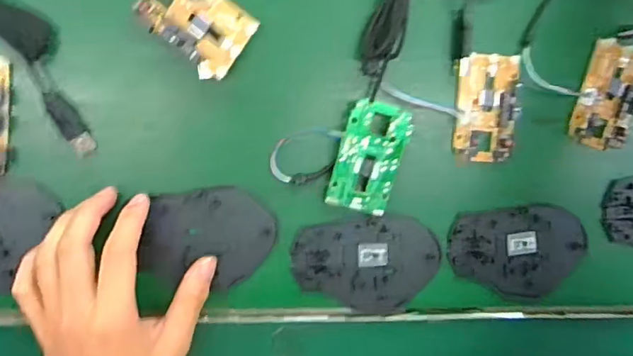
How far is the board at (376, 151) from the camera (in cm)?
38.3
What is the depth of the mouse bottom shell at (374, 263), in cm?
39.4
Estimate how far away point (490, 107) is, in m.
0.38
